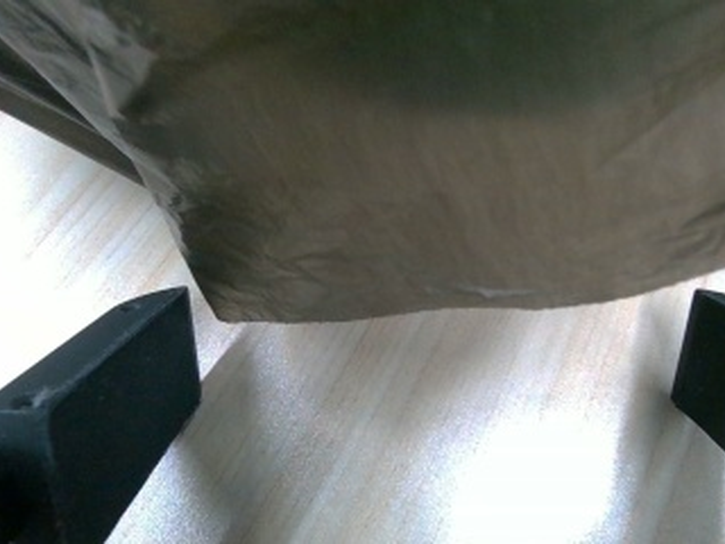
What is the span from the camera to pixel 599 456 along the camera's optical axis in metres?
0.089

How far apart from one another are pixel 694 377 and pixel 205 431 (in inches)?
3.43

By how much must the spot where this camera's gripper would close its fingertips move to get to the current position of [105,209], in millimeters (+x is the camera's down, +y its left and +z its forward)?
(-21, 78, 7)

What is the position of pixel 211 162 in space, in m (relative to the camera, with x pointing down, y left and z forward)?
(-0.012, 0.016, 0.052)

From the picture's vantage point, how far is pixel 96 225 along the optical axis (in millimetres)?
117

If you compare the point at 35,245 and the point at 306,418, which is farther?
the point at 35,245

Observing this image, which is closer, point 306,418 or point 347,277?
point 347,277

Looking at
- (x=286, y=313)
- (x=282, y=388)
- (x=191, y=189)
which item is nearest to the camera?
(x=191, y=189)

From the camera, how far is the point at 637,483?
0.285ft

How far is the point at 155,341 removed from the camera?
0.071 m

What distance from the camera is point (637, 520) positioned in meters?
0.084

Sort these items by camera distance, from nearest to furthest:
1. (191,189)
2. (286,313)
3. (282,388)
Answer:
1. (191,189)
2. (286,313)
3. (282,388)

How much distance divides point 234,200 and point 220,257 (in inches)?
0.46

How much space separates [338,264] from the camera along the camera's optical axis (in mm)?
63

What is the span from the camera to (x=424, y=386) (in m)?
0.097

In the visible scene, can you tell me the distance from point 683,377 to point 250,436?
3.23 inches

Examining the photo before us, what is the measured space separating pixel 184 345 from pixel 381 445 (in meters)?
0.040

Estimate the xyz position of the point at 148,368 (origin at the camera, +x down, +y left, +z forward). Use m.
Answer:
(0.013, 0.029, 0.069)

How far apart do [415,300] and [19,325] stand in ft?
0.290

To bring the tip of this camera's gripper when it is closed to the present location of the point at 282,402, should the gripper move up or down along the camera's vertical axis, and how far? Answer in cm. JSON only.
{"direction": "down", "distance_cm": 1.9}

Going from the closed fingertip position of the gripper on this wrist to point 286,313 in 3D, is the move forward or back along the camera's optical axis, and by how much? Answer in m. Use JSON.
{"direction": "back", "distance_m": 0.034}

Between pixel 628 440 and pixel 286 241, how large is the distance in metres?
0.076

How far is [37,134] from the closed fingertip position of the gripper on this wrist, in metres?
0.111

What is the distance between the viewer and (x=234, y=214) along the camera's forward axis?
59 millimetres

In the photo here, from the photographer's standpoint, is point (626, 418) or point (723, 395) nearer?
point (723, 395)

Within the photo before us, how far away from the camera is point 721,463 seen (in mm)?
88

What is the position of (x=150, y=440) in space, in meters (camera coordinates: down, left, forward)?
(0.023, 0.029, 0.070)
